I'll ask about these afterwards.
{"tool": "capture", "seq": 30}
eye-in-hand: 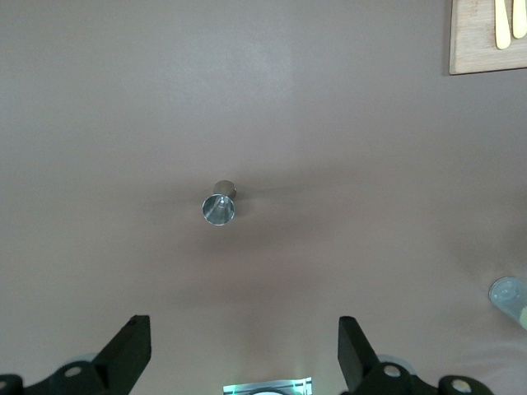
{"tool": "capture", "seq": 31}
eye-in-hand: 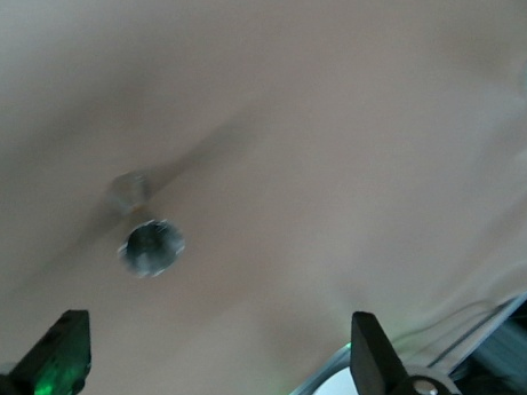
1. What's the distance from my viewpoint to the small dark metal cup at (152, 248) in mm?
360mm
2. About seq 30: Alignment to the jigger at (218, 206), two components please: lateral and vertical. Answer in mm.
left: 64mm, up: 24mm
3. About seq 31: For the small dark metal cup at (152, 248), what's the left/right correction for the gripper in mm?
left: 70mm
